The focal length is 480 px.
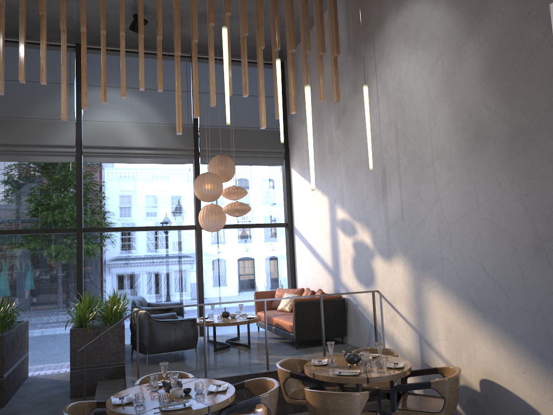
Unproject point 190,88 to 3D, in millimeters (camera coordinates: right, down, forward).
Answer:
(-1648, -2292, 9218)

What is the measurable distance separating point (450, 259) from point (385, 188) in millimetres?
1484

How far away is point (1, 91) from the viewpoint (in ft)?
18.4

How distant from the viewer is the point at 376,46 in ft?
21.0

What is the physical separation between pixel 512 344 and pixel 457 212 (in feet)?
4.51

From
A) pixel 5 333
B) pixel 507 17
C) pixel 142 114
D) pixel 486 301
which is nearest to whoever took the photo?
pixel 507 17

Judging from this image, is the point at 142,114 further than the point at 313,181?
Yes

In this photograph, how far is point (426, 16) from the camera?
5375mm

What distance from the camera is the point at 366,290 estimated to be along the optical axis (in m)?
6.76

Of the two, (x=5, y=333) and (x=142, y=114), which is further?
(x=142, y=114)

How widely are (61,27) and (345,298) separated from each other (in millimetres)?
5363

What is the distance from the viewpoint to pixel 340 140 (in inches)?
294

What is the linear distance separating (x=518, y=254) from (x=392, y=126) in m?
2.45

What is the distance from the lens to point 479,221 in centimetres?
464

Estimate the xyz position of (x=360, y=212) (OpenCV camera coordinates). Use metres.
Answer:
(1.21, 0.07, 6.89)

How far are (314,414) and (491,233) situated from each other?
7.59 feet

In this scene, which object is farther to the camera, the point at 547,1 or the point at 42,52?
the point at 42,52

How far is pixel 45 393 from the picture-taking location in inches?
263

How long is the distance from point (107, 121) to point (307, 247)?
168 inches

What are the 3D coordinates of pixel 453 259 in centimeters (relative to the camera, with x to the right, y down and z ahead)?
(185, 54, 500)

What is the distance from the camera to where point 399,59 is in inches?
232

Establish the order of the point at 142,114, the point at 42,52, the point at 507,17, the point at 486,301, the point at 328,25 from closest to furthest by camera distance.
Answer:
the point at 507,17
the point at 486,301
the point at 42,52
the point at 328,25
the point at 142,114

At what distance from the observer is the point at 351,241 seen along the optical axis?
282 inches
